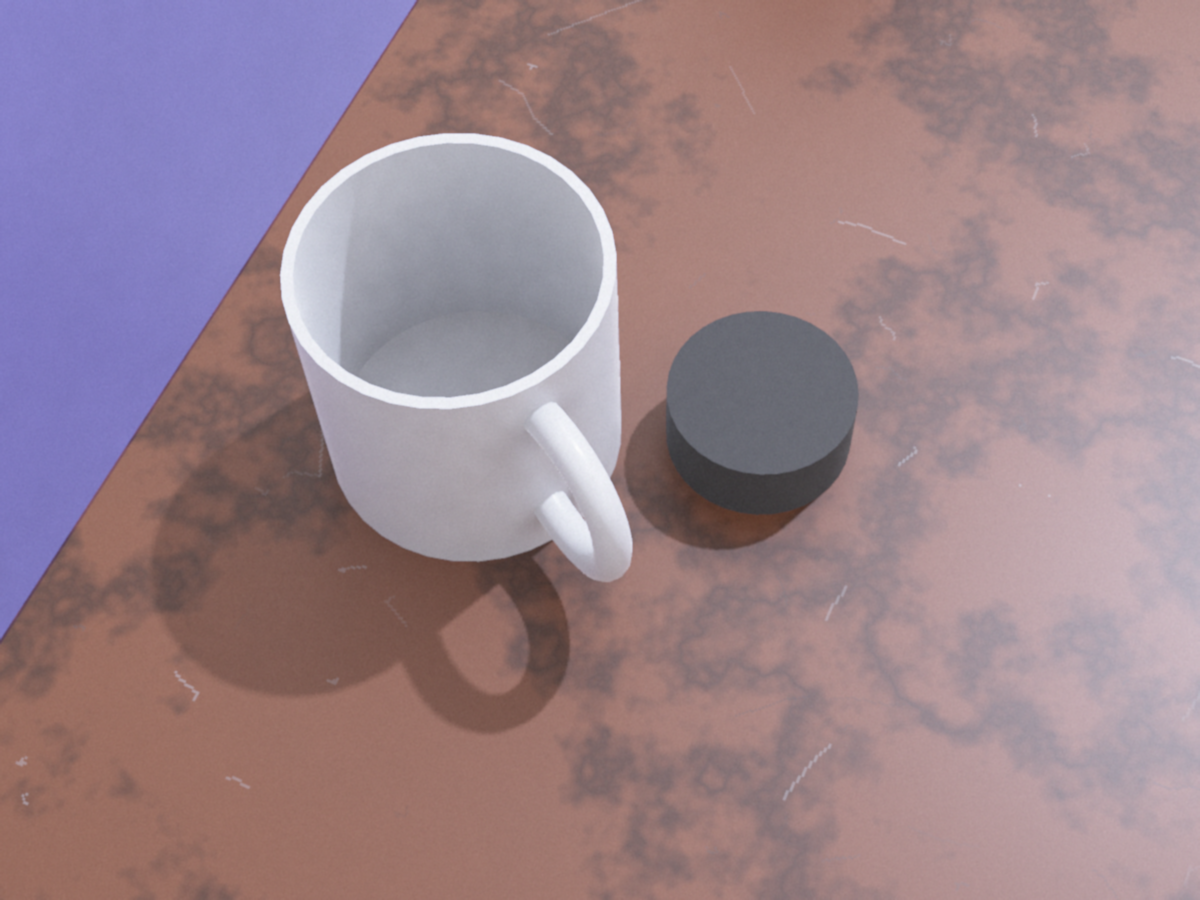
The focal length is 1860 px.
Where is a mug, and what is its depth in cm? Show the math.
Location: (458, 317)
Edges: (441, 134), (464, 560)
Size in pixels = √((464 - 441)² + (560 - 134)²) = 427 px
Actual size ≈ 11.7 cm
Distance = focal length · actual size / size in pixels = 1860 · 11.7 / 427 = 51.0 cm
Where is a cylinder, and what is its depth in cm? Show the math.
Location: (760, 412)
Edges: (762, 311), (762, 514)
Size in pixels = 514 - 311 = 203 px
Actual size ≈ 5.8 cm
Distance = focal length · actual size / size in pixels = 1860 · 5.8 / 203 = 53.1 cm
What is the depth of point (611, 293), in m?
0.464
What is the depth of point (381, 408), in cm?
45.4
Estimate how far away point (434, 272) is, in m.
0.537
